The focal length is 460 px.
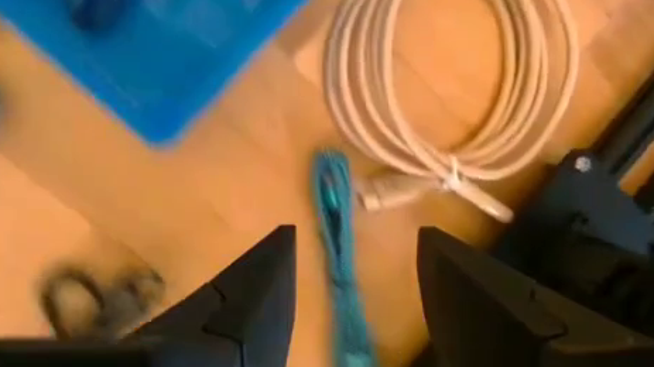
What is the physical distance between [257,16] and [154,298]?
167 mm

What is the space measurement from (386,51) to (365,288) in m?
0.147

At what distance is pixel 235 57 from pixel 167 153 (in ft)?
0.261

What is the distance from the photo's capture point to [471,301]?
7.9cm

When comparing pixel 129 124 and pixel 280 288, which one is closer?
pixel 280 288

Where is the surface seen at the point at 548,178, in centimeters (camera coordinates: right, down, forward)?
(13.9, -0.3, 28.9)

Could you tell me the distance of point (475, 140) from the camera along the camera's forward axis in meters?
0.295

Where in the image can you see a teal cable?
(339, 274)

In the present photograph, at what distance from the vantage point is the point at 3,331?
248mm

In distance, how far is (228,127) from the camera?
0.256 metres

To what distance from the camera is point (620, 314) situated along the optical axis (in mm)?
229

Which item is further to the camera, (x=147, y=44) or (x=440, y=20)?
(x=440, y=20)

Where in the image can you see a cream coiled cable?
(456, 68)

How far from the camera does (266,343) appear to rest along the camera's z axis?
0.073 metres

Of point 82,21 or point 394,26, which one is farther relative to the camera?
point 394,26

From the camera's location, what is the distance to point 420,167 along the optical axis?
27.7 cm

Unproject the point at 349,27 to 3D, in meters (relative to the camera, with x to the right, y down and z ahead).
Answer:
(0.013, -0.089, 0.258)

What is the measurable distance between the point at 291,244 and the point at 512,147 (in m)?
0.246

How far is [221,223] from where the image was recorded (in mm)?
265
